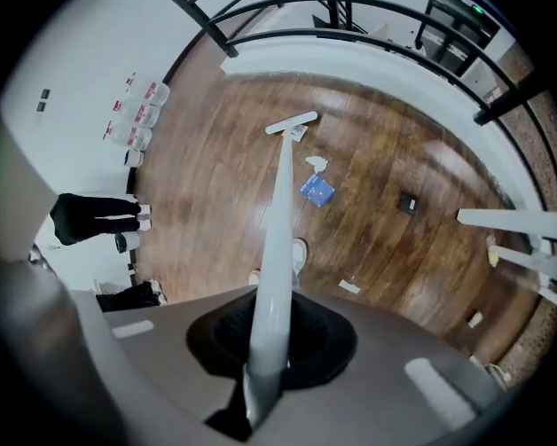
Looking at the flat white scrap at (350,287) and the spot at pixel (207,113), the one further back is the spot at pixel (207,113).
Relative to the camera, the crumpled white scrap at (316,163) sits at a depth of 0.532 metres.
Measured from the camera, the spot at pixel (363,125) is 0.443 metres away.
From the camera's viewpoint, the farther of the spot at pixel (265,206) and the wrapper at (316,190) is the spot at pixel (265,206).
